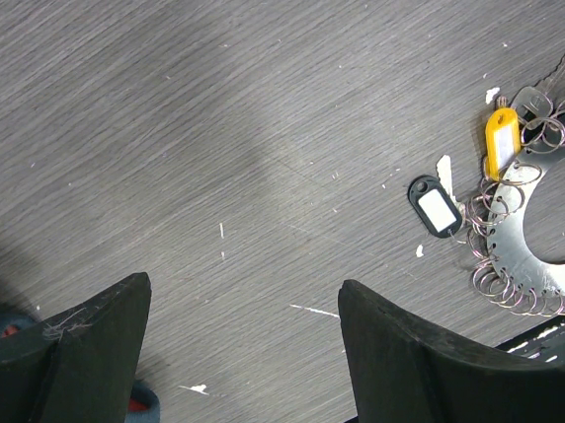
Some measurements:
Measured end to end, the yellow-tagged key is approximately 4cm.
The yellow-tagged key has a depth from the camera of 23cm.
